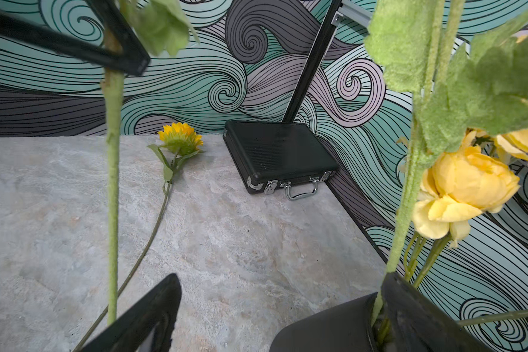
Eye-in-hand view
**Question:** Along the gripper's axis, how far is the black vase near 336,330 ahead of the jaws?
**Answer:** 0.046 m.

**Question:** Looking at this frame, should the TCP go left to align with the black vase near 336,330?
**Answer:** No.

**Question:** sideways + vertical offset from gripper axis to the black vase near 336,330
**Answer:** 0.056 m to the right, 0.125 m down.

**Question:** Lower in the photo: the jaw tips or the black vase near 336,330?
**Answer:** The black vase near 336,330.

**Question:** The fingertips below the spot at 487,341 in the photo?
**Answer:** No.

